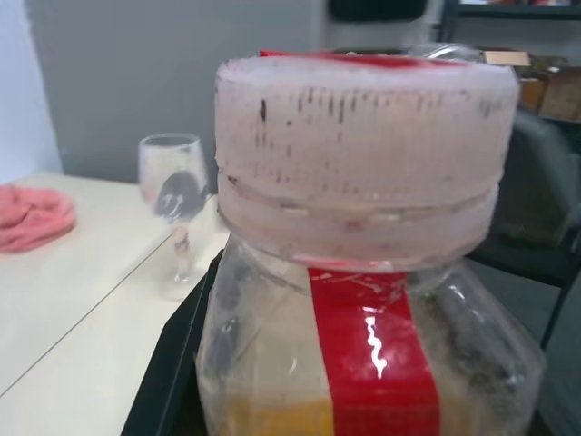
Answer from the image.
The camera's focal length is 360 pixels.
Prompt: What's the depth of the pink cloth near x=33, y=216 in this frame (inches)? Roughly is fine.
Response: 19

Prompt: What's the range from the camera to the surface at x=16, y=217 (inches)? Roughly is fine.
Response: 19

Prompt: how far away is the surface at x=63, y=143 from the camera in this shot
Report lengths in inches. Roughly is fine.
Response: 30

Prompt: For the log: distance between the pink cloth near x=33, y=216 and the surface at x=188, y=343 (inches)? Roughly is fine.
Response: 21

Prompt: Give the 3D distance separating the surface at x=16, y=217 and the surface at x=58, y=153. Report lengths in inches. Roughly is fine.
Response: 14

